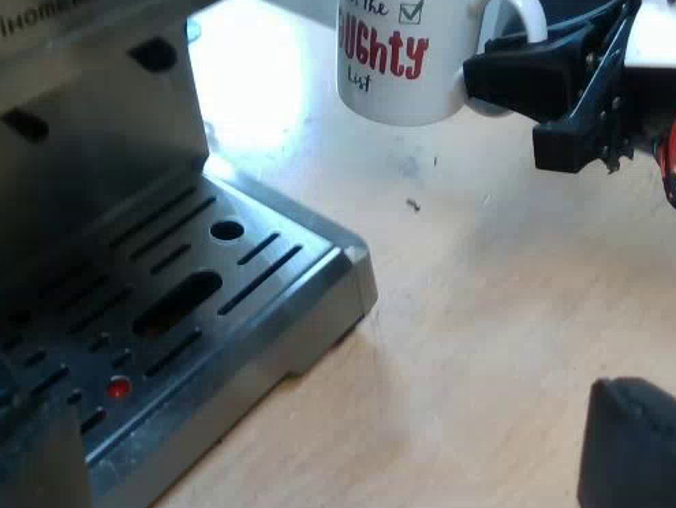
What's the camera-distance offset of the pale wooden desk @ (478, 368) beyond the spot at (583, 52) (cm)?

7.2cm

Distance, the spot at (178, 290) to the spot at (563, 421) (cm)?

21.3cm

Now find how far the spot at (583, 52) is from the white mug @ (409, 26). Measure in cm.

8.7cm

